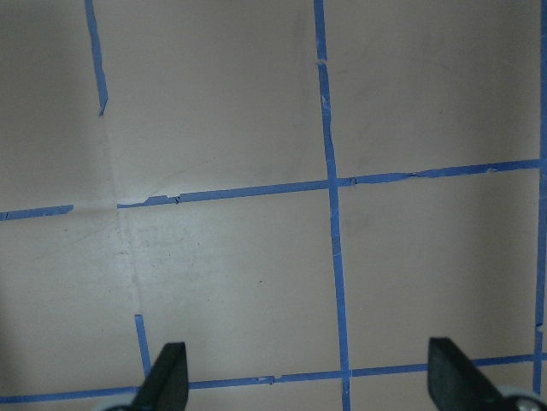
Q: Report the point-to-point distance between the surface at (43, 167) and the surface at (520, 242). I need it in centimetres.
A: 55.3
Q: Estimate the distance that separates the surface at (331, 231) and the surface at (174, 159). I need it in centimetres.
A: 19.5
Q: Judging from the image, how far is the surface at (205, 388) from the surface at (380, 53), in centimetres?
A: 44.5
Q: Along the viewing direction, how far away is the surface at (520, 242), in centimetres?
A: 45.8
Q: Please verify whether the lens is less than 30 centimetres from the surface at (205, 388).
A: no
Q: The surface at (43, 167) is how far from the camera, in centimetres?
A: 44.7
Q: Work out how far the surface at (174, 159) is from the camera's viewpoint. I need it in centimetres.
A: 44.4
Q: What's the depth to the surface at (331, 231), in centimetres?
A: 45.8
